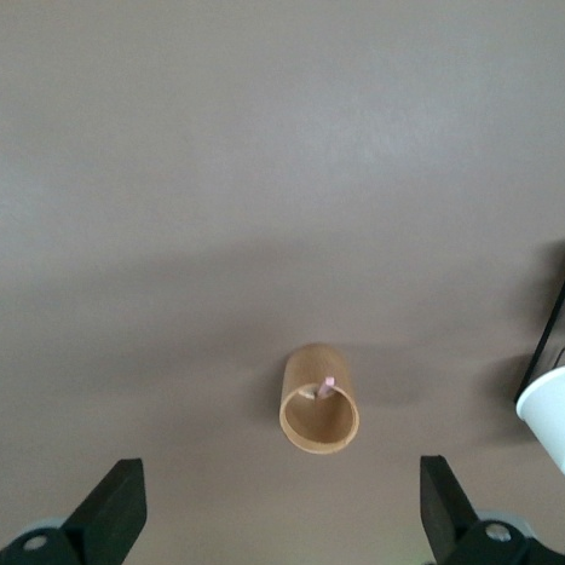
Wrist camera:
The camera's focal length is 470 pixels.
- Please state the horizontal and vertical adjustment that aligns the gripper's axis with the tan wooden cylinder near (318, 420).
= 1.8 centimeters to the right / 13.0 centimeters down
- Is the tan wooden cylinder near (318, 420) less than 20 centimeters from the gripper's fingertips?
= no
